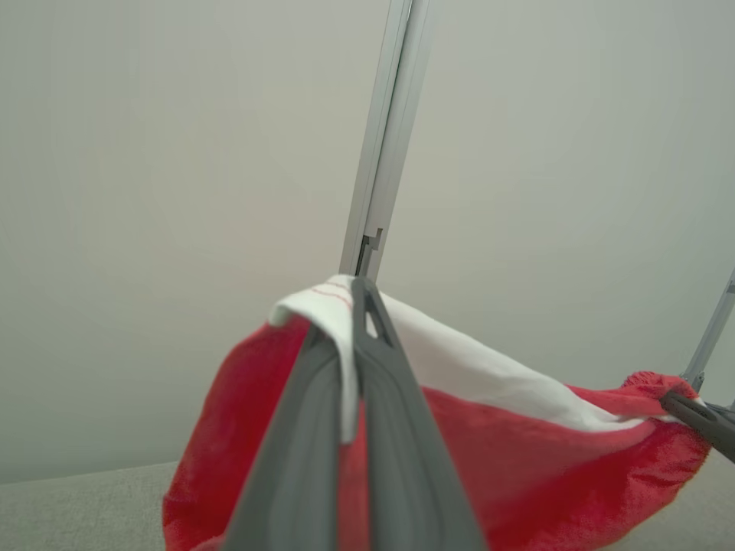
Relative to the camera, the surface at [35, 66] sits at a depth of 346 millimeters.
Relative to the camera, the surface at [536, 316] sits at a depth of 759 millimeters.
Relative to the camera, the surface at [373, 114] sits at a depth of 499 millimeters.
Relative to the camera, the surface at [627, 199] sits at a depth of 741 millimeters.
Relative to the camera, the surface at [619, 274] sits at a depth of 808 millimeters.
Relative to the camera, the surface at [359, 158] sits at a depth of 512 millimeters.
